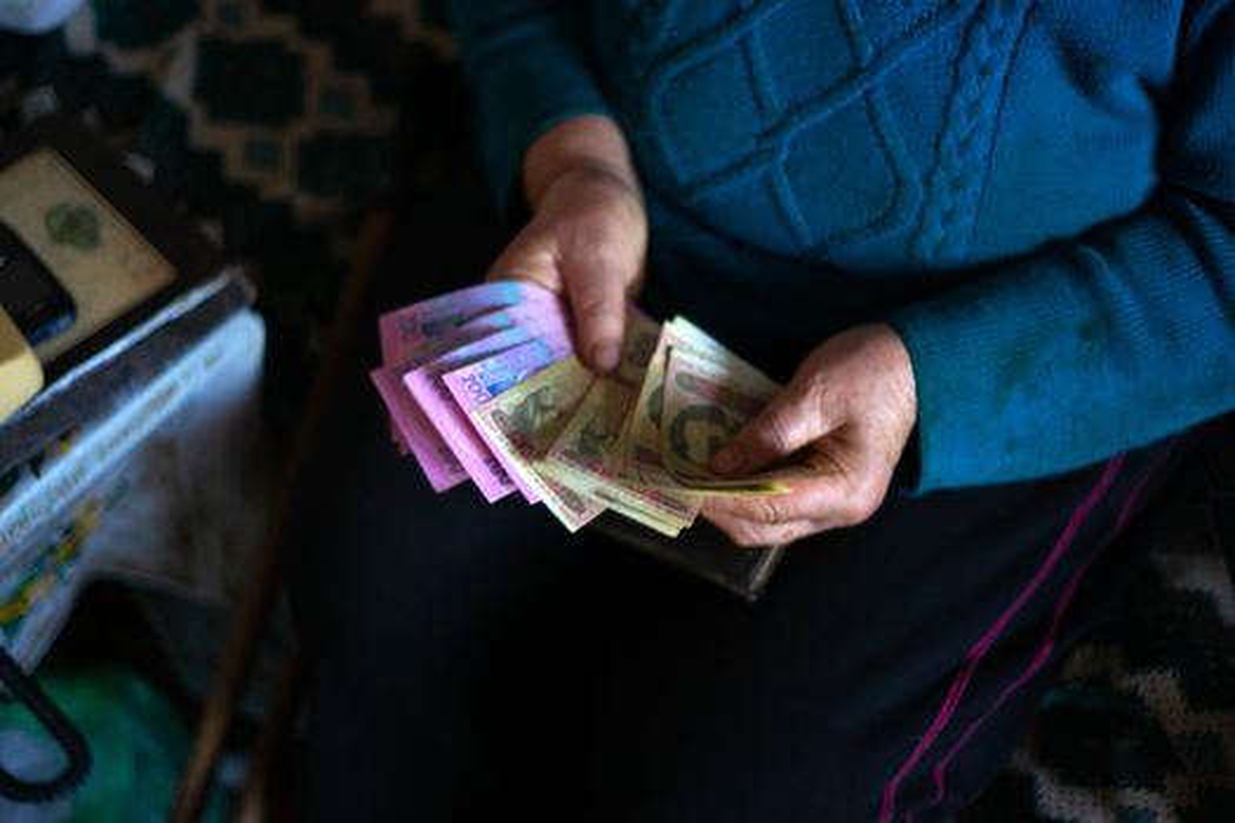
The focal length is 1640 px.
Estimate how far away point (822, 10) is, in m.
0.62
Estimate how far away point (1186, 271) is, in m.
0.63
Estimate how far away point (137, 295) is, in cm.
63.0
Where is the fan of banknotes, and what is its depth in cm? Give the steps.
Location: (561, 410)
Opposite edges: (377, 367), (791, 471)
Apparent span = sqrt((791 - 377)^2 + (471 - 367)^2) = 427 px
Real span ≈ 16.5 cm
Distance = focal length * real span / apparent span = 1640 * 16.5 / 427 = 63.4 cm
